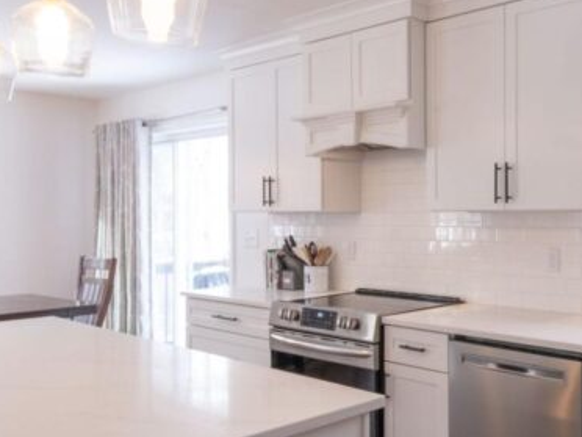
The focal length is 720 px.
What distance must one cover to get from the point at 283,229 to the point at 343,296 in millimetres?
1027

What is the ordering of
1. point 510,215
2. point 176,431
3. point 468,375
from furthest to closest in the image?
point 510,215
point 468,375
point 176,431

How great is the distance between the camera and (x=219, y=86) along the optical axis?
18.0 ft

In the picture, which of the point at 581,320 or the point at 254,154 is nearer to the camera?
the point at 581,320

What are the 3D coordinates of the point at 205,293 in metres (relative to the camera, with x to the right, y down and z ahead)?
(-0.46, 0.43, 4.37)

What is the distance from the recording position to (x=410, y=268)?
3908 mm

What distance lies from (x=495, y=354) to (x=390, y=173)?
1.54 meters

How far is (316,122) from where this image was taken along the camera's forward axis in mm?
3999

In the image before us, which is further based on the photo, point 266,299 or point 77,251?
point 77,251

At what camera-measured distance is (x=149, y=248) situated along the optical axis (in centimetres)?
629

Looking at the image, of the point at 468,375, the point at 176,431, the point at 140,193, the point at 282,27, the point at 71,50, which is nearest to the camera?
the point at 176,431

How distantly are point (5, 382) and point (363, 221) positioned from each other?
2.46 m

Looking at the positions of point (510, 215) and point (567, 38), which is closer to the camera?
point (567, 38)

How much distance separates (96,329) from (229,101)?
2.19m

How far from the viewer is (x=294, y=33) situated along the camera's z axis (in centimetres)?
416

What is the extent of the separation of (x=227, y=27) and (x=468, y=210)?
1.82m

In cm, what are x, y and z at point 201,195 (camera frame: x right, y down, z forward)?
(-67, -19, 597)

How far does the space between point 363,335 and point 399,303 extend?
0.44 m

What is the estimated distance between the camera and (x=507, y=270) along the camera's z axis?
3.41m

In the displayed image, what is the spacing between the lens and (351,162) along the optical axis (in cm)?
419

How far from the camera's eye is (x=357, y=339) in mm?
3252

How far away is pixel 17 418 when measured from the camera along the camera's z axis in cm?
175

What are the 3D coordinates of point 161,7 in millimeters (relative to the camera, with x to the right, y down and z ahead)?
(-299, -519, 1834)
